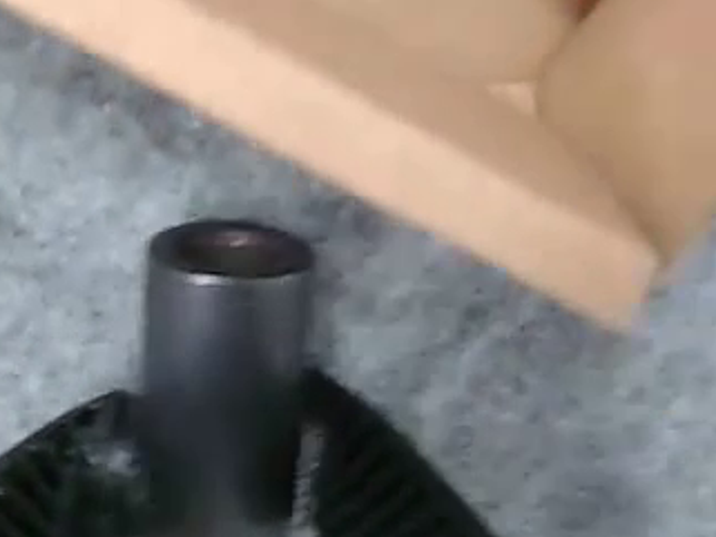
[request] Check if the point at [485, 235] is closer to camera than the point at [690, 339]. Format: JSON
[reply] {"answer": true}
[request] I'd like to know the distance between the point at [317, 96] and the point at [485, 235]. I need it in centimeters. Format: JSON
[reply] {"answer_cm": 1.6}
[request] What's the length of the vector from the point at [364, 25] to the point at [324, 509]? I need it in centimeters. Format: JSON
[reply] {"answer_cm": 5.0}
[request] Which of the point at [364, 25] and the point at [317, 96] is the camera farther from? Format: JSON
[reply] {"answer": "point at [364, 25]"}
[request] between the point at [324, 509] and the point at [462, 116] which is further from camera
Format: JSON
[reply] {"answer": "point at [324, 509]"}
[request] i need the depth for the point at [56, 502]
I need it in centimeters. Format: JSON
[reply] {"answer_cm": 10.2}
